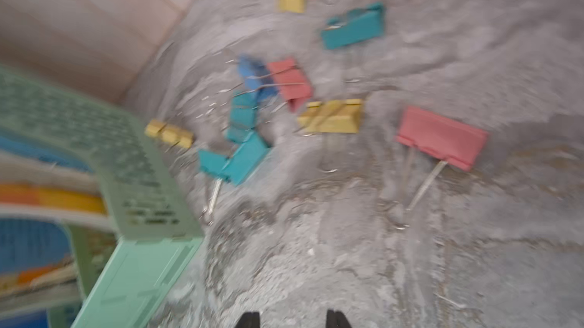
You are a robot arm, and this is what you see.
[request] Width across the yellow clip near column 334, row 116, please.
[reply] 2.8 centimetres
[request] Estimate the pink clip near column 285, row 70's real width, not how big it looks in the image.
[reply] 2.8 centimetres
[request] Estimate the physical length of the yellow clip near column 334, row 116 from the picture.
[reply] 5.7 centimetres
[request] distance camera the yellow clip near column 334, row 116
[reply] 21.8 centimetres
